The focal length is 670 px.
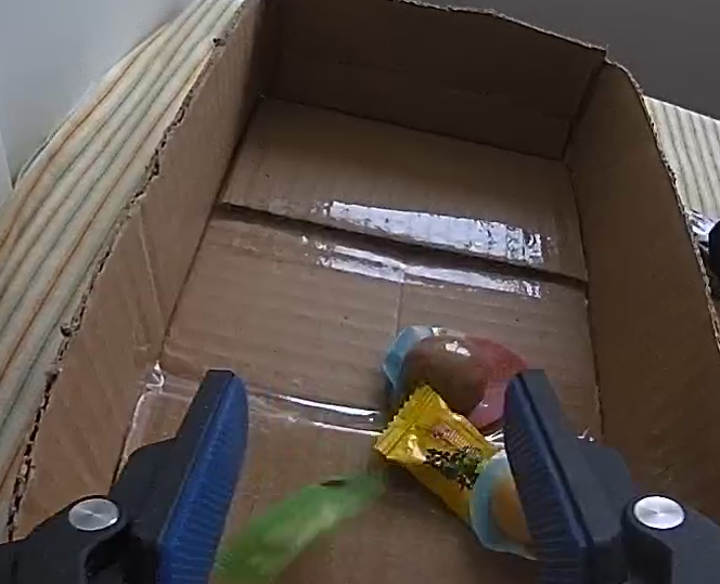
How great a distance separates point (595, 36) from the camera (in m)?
0.77

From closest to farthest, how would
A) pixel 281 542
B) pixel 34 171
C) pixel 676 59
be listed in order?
pixel 281 542
pixel 34 171
pixel 676 59

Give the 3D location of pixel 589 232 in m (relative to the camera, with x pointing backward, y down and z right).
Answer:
(-0.275, -0.024, 0.099)

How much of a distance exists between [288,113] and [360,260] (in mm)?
91

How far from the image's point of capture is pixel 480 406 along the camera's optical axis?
21.8 centimetres

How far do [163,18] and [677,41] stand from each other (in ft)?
2.25

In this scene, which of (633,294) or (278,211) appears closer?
(633,294)

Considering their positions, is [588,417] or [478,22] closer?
[588,417]

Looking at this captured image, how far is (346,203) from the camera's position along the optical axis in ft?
0.89

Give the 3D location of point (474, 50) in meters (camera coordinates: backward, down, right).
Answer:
(-0.284, -0.109, 0.052)

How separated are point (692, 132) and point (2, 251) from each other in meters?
0.37

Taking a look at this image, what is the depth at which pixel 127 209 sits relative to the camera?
6.81 inches

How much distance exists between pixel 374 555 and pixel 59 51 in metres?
0.23

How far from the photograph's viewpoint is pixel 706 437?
0.17 meters

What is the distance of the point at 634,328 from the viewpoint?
0.732 ft

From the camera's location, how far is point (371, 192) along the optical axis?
0.28 metres

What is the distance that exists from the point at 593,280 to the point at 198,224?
15.7cm

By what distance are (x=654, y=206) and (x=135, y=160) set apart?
210mm

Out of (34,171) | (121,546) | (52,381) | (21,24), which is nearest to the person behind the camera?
(121,546)

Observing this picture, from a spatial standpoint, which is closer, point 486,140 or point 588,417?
point 588,417

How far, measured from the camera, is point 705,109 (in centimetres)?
82.2

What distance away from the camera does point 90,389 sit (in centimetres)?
15.6

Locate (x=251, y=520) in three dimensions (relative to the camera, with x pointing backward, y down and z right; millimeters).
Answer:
(-181, 66, -31)
